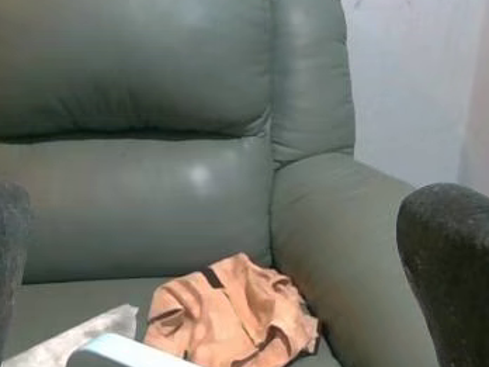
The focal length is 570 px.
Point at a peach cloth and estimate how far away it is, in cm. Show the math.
Pixel: (226, 318)
Edges: (161, 285), (316, 348)
Size in pixels = √((316 - 161)² + (348 - 285)²) = 167 px
True size ≈ 24.2 cm
Depth = focal length × true size / size in pixels = 570 × 24.2 / 167 = 82.6 cm
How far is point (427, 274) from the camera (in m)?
0.090
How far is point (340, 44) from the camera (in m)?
1.090
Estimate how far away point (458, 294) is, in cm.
8.0
